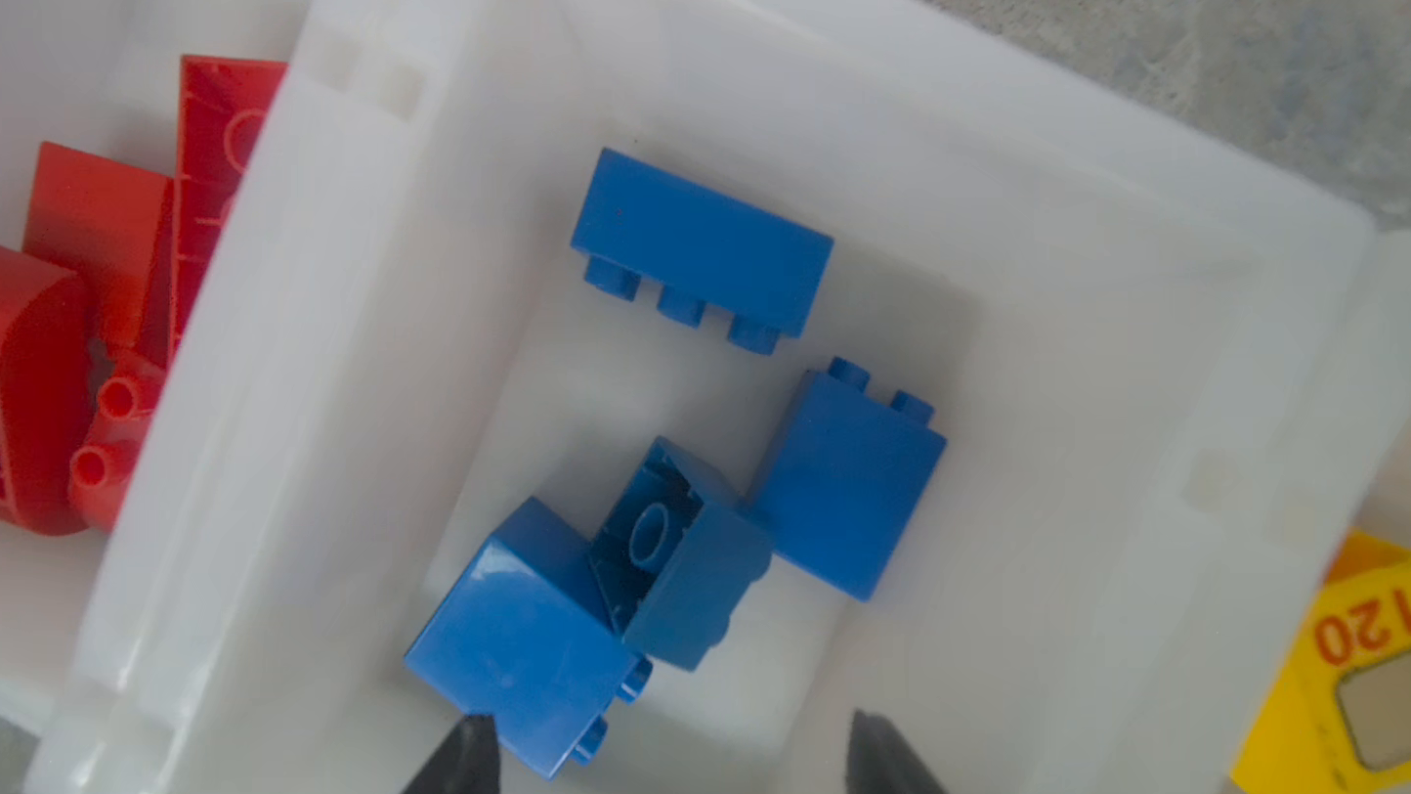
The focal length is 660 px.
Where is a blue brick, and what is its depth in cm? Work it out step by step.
Position in the image: (531, 665)
Endpoints: (462, 575), (613, 699)
Size in the image = √((613 − 462)² + (699 − 575)²) = 195 px
Physical size ≈ 3.8 cm
Depth = focal length × physical size ÷ size in the image = 660 × 3.8 ÷ 195 = 12.9 cm
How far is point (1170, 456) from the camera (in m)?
0.081
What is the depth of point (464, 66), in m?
0.084
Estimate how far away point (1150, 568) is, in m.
0.081
